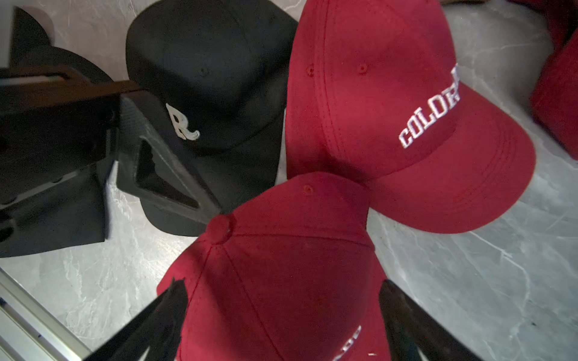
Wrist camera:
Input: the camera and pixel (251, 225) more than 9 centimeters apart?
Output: yes
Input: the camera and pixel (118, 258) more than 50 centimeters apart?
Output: no
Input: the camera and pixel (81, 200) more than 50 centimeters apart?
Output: no
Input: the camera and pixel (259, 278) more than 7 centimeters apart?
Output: yes
